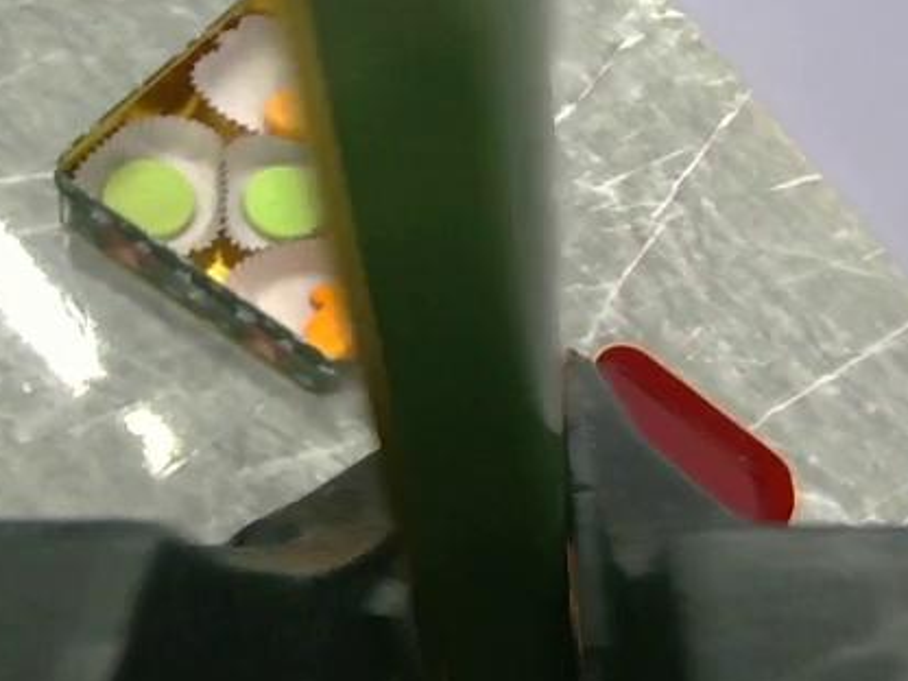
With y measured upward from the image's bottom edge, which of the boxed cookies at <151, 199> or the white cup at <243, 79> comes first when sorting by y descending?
The white cup.
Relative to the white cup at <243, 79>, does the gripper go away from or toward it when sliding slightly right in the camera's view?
Away from.
